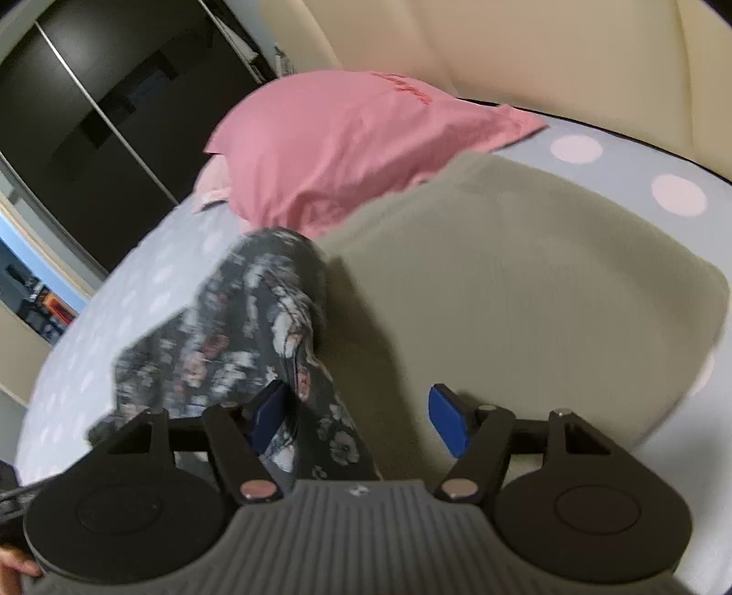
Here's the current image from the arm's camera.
Q: which one is more distant the point at (195, 54) or the point at (473, 137)
A: the point at (195, 54)
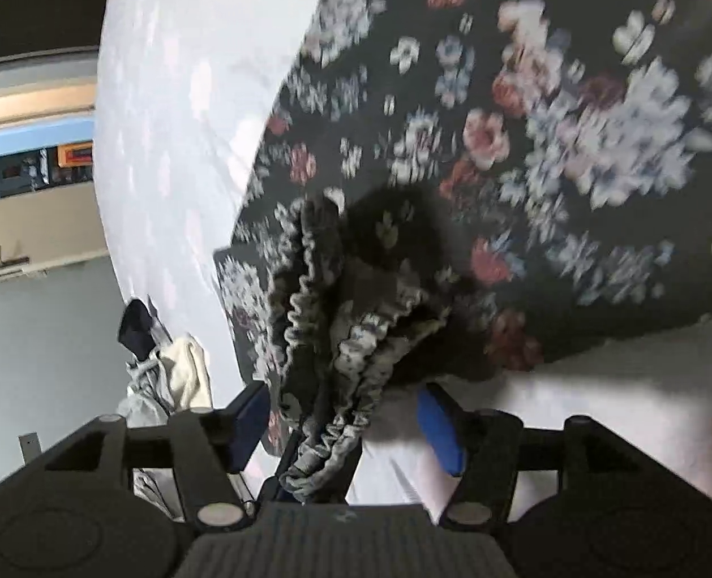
Q: which one is more distant the point at (46, 250) or the point at (90, 190)
A: the point at (90, 190)
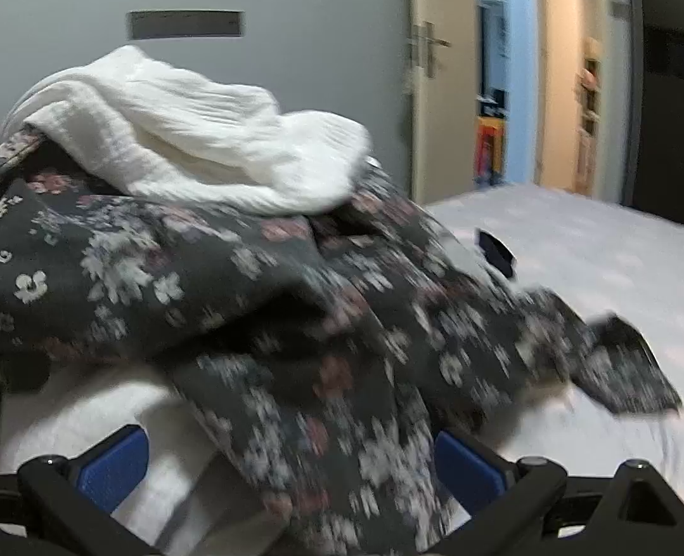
Q: which one is more distant the point at (593, 490) or the point at (296, 470)
A: the point at (296, 470)
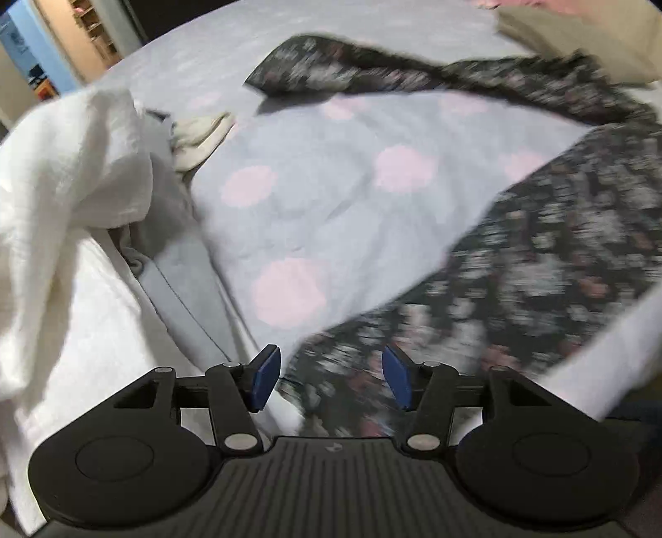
Q: which one is more distant the point at (445, 233) or the point at (394, 453)
A: the point at (445, 233)
